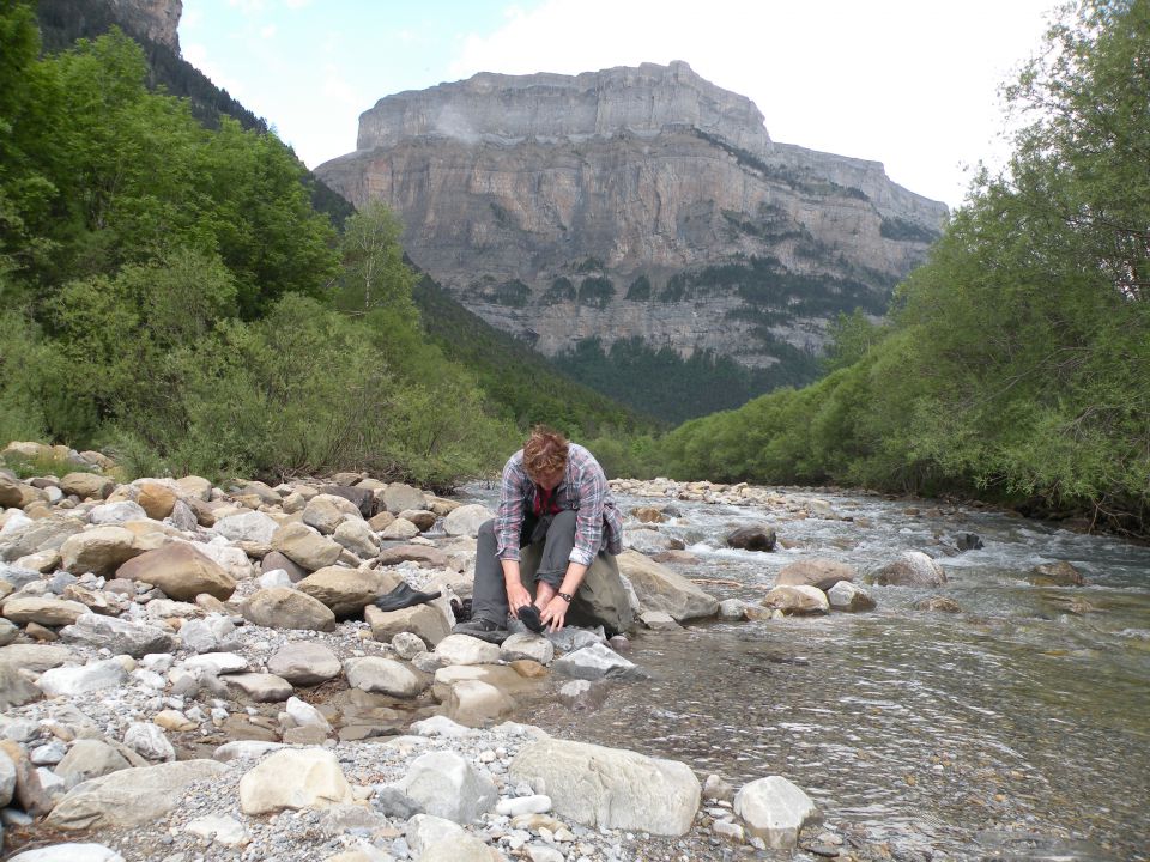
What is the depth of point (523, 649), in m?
5.305
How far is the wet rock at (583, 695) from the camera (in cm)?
466.0
